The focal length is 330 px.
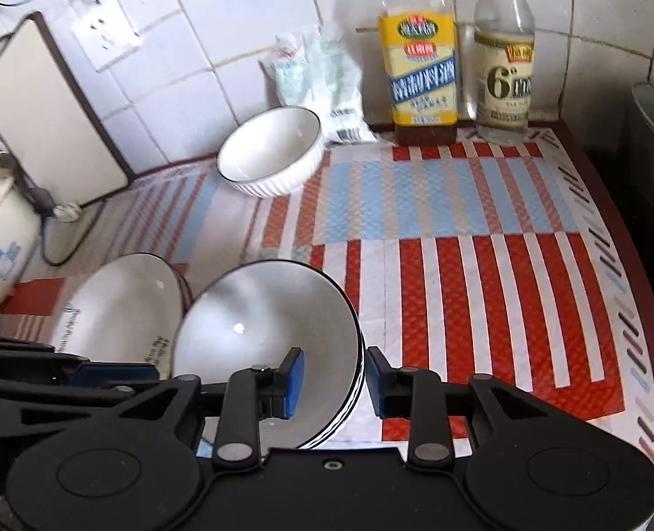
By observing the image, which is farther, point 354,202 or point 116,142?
point 116,142

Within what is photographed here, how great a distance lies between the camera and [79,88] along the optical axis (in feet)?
1.093

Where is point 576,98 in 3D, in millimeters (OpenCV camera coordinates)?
(331, -230, 309)

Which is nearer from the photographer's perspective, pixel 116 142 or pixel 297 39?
pixel 297 39

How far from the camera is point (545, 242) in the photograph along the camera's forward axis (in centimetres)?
25.3

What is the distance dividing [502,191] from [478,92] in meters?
0.119

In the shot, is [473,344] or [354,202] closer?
[473,344]

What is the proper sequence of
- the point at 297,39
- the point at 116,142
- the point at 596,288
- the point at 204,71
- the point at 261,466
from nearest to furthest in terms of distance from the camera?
the point at 261,466 → the point at 596,288 → the point at 297,39 → the point at 204,71 → the point at 116,142

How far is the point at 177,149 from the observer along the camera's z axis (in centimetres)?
46.8

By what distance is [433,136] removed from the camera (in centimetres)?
34.4

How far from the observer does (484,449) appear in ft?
0.171

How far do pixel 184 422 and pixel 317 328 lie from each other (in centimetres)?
10.3

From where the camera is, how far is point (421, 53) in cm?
26.3

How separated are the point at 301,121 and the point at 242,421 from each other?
33.8cm

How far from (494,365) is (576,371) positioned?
2.73 inches

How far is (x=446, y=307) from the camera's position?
24.5 centimetres

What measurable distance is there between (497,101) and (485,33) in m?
0.079

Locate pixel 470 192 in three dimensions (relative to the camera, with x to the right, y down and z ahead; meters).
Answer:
(0.142, -0.074, 0.305)

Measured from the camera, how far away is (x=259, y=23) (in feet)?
0.999

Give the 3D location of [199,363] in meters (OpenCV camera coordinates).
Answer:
(-0.072, 0.055, 0.173)

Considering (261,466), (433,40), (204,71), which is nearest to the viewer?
(261,466)

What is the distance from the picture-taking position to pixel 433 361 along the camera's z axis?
0.223 metres

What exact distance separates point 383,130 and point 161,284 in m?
0.313
